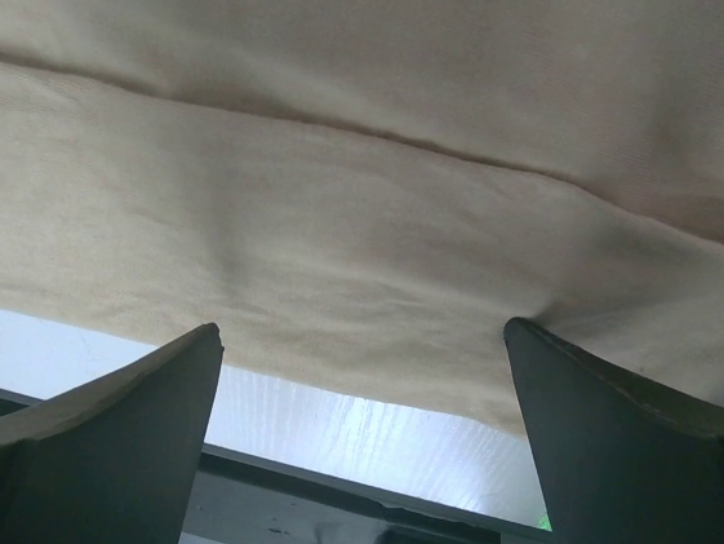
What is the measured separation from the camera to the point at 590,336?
0.471 ft

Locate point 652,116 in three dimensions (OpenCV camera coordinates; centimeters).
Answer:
(5.7, -3.1, 9.8)

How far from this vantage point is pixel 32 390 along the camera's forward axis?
0.264 meters

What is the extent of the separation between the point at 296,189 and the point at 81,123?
0.185ft

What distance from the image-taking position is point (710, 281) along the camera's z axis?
0.398ft

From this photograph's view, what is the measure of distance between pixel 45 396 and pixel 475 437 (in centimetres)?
22.4

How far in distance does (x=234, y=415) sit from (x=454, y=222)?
0.158 metres

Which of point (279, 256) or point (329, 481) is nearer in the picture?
point (279, 256)

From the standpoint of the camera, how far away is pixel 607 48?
0.091 meters

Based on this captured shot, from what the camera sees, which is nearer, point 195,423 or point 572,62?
point 572,62

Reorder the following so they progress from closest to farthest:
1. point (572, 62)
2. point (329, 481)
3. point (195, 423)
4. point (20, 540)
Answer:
point (20, 540) < point (572, 62) < point (195, 423) < point (329, 481)

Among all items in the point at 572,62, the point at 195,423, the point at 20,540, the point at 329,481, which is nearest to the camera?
the point at 20,540

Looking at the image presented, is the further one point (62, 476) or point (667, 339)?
point (667, 339)

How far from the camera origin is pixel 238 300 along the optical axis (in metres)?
0.167

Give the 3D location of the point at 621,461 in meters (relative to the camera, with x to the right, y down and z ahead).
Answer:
(0.044, 0.032, 0.084)

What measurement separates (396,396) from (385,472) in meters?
0.076

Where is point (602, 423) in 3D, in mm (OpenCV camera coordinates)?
(44, 28, 91)

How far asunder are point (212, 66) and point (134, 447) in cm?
8.0

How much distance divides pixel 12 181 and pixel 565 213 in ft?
0.505

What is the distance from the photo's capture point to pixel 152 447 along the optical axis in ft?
0.337

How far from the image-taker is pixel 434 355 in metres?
0.166

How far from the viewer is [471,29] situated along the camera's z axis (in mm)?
93

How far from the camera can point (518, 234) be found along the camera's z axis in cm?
12.4
